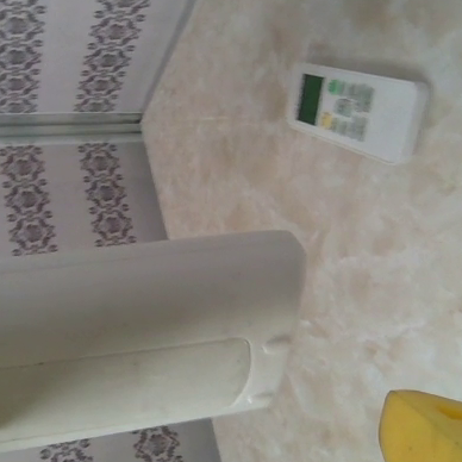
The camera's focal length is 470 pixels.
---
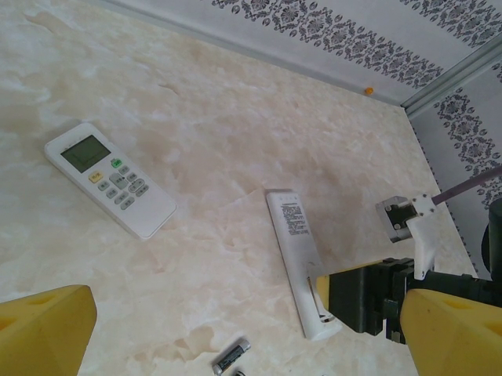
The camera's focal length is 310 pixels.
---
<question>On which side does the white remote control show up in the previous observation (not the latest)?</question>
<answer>right</answer>
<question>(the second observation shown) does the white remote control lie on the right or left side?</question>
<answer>left</answer>
